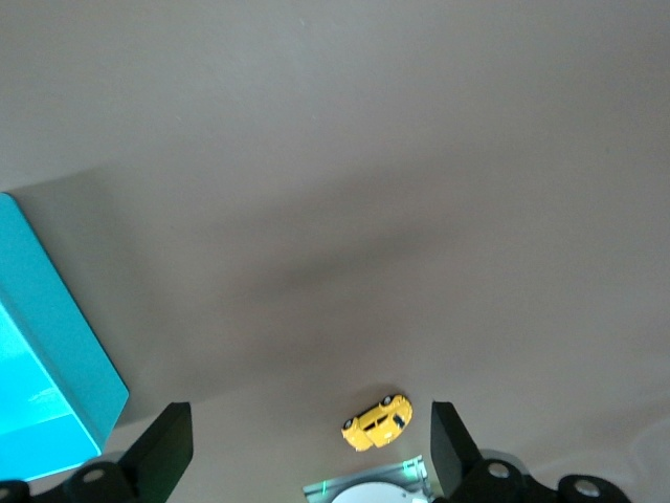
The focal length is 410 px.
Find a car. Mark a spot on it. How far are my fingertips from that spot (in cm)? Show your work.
Where the fingertips would meet: at (312, 409), depth ≈ 16.4 cm
Car: at (377, 420), depth ≈ 56.4 cm
Ahead = object depth − fingertip depth = 56.4 − 16.4 = 40.0 cm
Right of the fingertips ≈ 6.5 cm
Down from the fingertips ≈ 16.7 cm
Straight-line distance = √(ahead² + right² + down²) = √(40.0² + 6.5² + 16.7²) = 43.8 cm
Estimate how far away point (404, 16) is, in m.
0.422
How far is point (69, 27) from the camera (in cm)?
41.1
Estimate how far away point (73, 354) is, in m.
0.476
